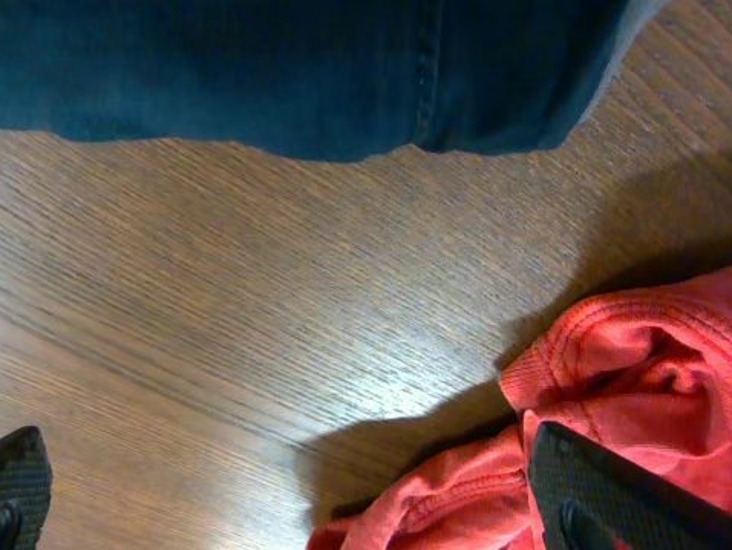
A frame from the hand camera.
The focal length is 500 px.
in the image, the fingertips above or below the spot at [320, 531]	above
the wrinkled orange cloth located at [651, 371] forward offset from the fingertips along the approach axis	58 millimetres
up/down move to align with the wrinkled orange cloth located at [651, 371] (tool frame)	25 millimetres down
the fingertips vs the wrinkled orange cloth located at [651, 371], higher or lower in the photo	lower
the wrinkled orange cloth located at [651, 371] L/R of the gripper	right
